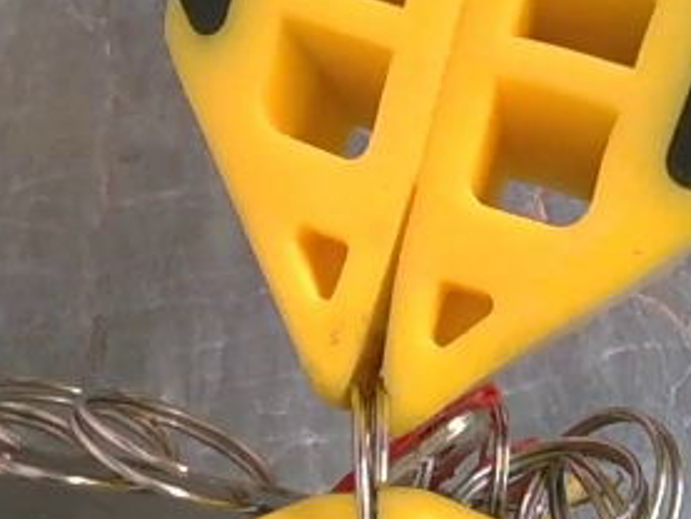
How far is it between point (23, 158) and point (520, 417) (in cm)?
19.8

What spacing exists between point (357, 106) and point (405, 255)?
0.057 feet

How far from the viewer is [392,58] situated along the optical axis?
0.261ft

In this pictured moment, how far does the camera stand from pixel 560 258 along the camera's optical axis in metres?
0.079

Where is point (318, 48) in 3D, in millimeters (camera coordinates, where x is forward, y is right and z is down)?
(85, -2, -19)

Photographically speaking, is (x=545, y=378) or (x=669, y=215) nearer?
(x=669, y=215)

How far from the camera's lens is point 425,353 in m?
0.084

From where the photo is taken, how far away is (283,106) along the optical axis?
87 mm

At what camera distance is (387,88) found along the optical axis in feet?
0.263

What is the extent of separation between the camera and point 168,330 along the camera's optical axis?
0.319m

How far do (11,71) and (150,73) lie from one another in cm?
5.5

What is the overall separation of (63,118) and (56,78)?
21 mm

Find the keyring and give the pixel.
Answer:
(375, 450)

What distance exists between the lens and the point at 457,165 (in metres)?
0.080

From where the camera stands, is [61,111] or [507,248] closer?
[507,248]

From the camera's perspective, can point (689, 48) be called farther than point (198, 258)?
No

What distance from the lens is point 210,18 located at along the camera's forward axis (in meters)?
0.084

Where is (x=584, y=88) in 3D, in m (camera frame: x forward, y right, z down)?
(0.076, 0.019, -0.013)
